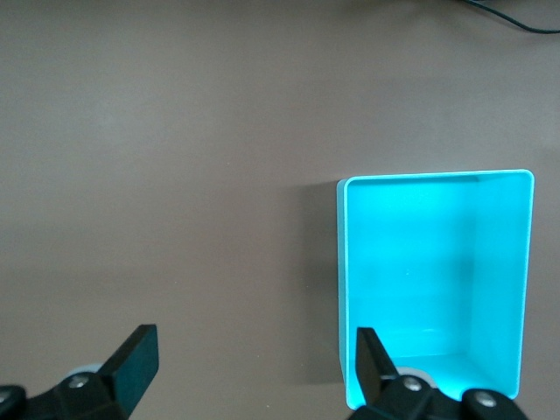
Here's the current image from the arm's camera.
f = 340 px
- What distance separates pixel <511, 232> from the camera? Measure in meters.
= 0.461
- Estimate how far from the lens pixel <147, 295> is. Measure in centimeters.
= 53.4
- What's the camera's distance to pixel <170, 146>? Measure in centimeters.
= 50.1
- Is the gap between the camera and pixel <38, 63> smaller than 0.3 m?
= No
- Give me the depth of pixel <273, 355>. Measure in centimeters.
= 55.6
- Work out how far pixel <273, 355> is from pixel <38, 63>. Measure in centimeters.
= 56.5
